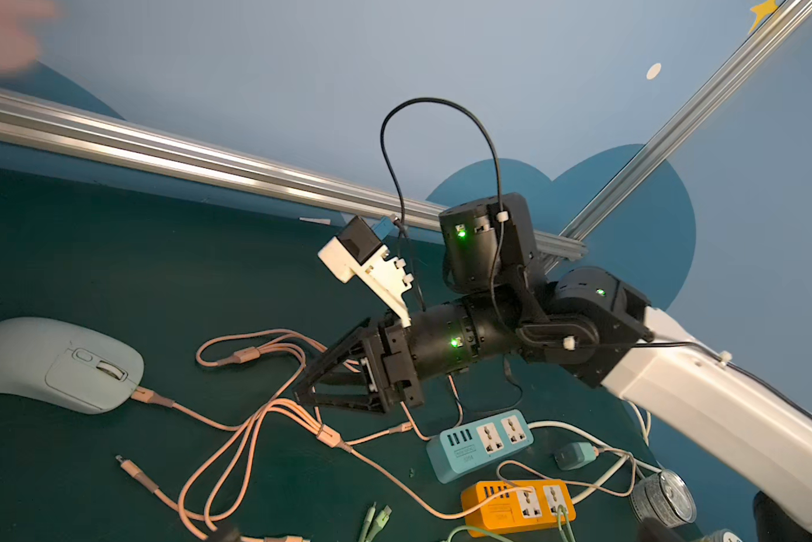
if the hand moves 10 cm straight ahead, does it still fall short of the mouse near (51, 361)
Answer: yes
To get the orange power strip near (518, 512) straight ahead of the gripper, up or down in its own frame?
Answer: down
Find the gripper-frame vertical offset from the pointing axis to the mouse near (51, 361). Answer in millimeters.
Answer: down: 77 mm
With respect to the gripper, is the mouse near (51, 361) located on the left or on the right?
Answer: left
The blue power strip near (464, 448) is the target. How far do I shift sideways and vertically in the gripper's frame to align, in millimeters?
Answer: right: 29 mm, then down: 258 mm
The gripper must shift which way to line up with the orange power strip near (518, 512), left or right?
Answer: right
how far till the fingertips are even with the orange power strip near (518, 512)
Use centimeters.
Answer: approx. 23.8 cm
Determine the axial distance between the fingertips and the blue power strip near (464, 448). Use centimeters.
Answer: approx. 27.3 cm
